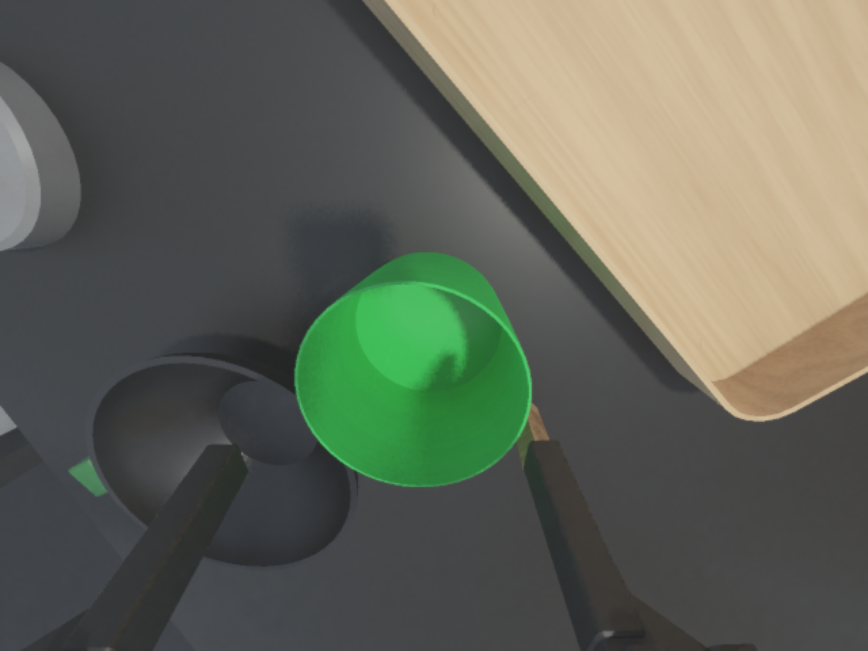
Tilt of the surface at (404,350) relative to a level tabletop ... 0 deg
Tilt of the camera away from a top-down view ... 21 deg
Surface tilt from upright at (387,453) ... 0 deg
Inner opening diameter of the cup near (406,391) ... 8.0 centimetres
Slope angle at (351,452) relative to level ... 90 deg
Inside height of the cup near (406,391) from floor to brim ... 6.6 centimetres
